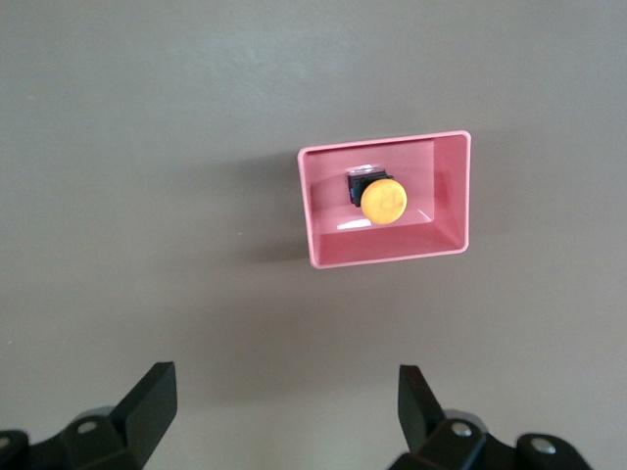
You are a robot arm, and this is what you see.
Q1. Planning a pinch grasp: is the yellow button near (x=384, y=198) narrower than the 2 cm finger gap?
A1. No.

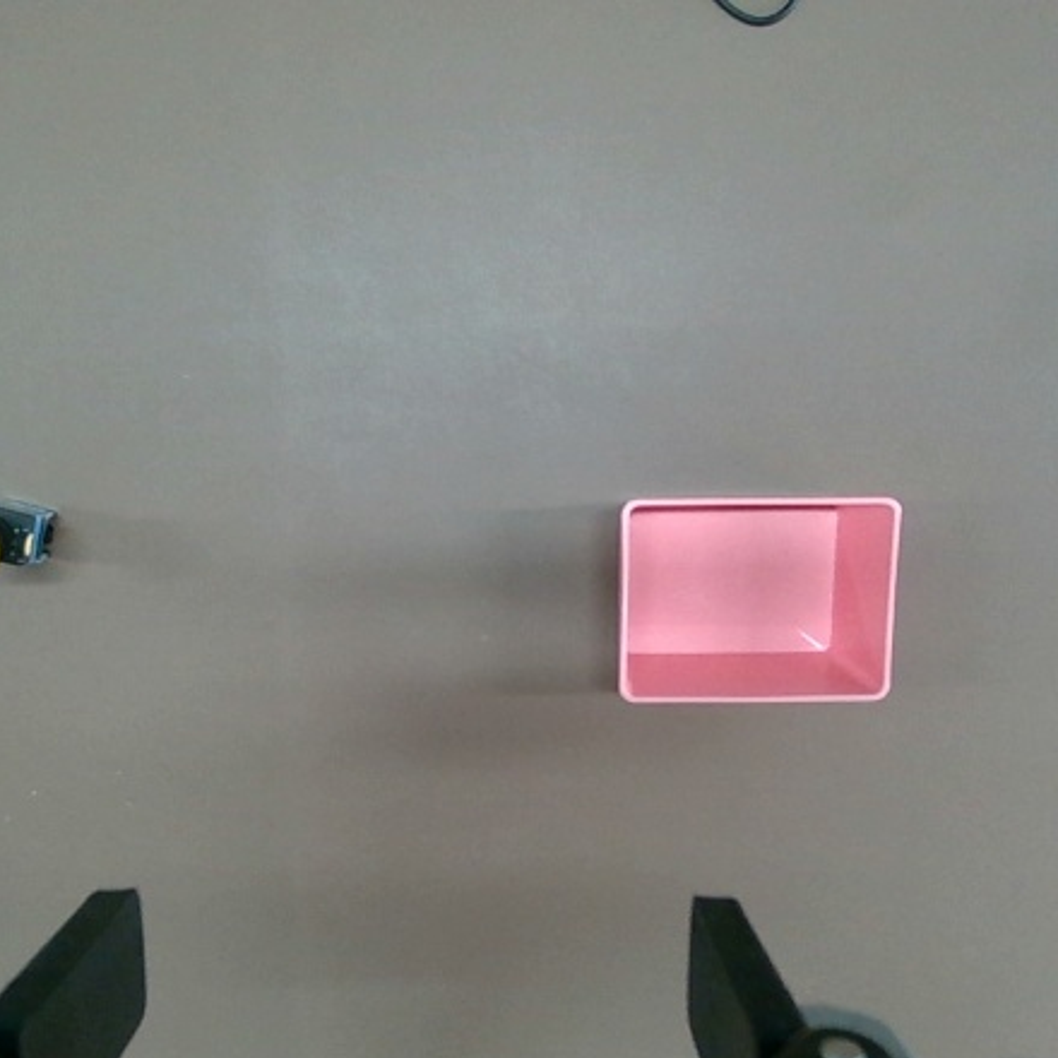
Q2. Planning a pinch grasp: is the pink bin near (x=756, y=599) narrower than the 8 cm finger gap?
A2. No.

